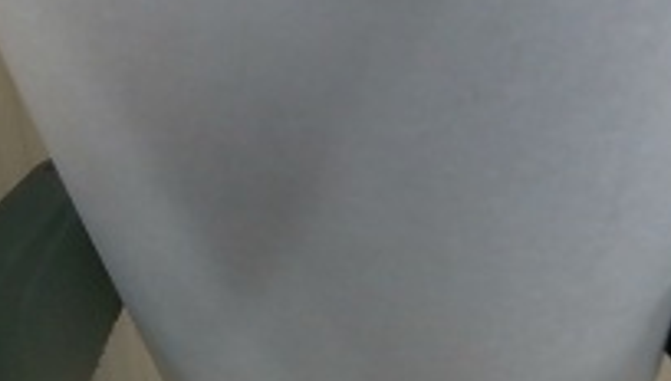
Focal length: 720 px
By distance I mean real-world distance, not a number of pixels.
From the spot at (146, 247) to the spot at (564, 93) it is 37 mm.
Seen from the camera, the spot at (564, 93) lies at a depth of 47 mm.
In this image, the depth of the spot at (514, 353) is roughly 65 mm.
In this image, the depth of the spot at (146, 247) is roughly 63 mm.
